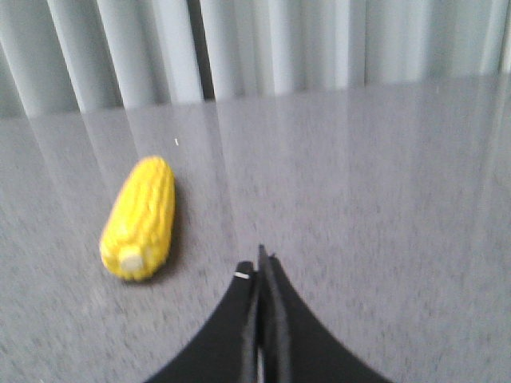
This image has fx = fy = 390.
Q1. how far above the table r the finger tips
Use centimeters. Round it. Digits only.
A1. 11

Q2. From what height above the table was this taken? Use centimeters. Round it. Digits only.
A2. 19

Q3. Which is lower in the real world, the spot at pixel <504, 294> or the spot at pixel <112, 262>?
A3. spot at pixel <504, 294>

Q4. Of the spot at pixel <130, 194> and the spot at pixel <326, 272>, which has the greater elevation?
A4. spot at pixel <130, 194>

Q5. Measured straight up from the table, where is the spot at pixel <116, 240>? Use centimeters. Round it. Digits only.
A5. 4

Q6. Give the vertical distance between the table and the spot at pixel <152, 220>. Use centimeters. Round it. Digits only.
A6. 4

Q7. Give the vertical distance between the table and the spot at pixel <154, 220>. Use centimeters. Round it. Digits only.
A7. 4

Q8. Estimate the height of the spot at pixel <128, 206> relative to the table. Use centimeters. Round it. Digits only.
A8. 5

